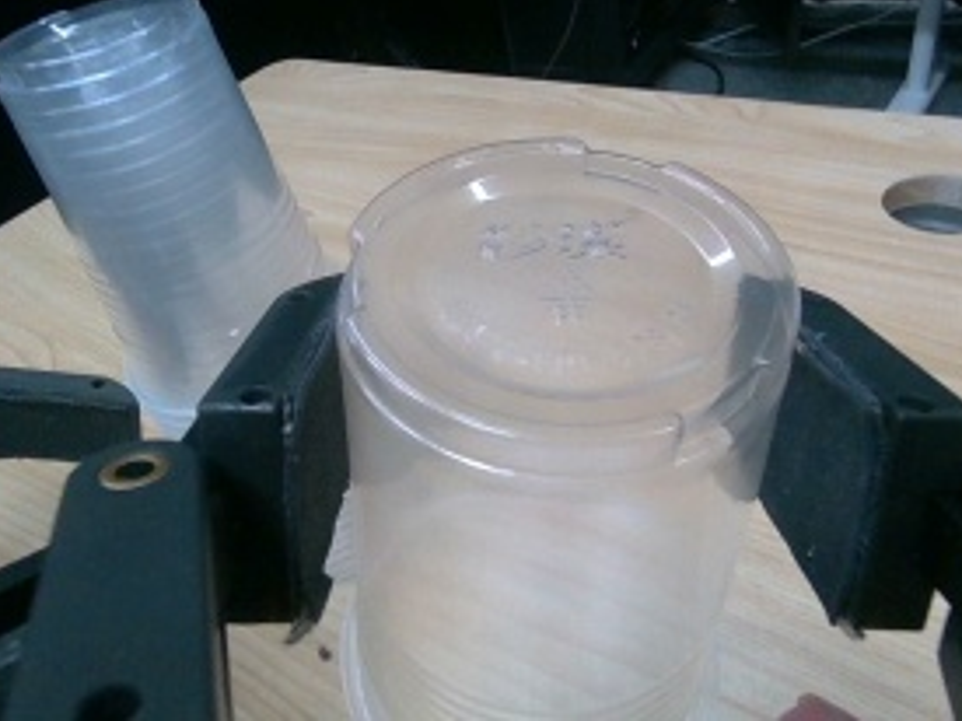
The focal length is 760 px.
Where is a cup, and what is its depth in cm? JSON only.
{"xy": [113, 82], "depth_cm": 16.4}
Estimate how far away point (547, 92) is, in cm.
53.3
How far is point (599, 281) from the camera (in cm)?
8.4
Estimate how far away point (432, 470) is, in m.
0.074
